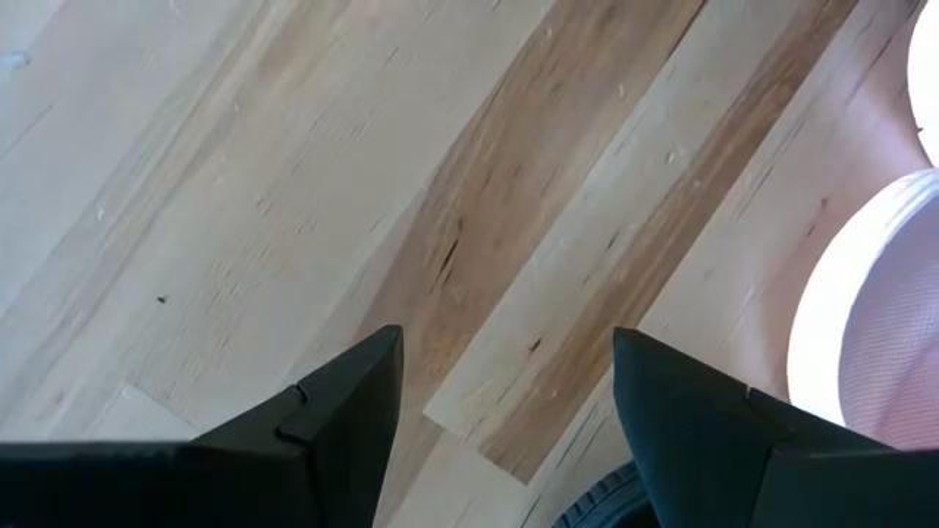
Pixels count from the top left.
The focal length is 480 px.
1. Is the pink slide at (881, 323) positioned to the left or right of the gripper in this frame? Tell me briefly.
Should be right.
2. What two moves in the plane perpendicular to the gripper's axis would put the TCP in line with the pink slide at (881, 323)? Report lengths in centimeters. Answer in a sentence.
It's 13.6 cm right and 2.1 cm down in the gripper's frame.
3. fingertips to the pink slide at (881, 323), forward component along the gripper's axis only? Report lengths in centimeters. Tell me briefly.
Close to 5.6 cm.
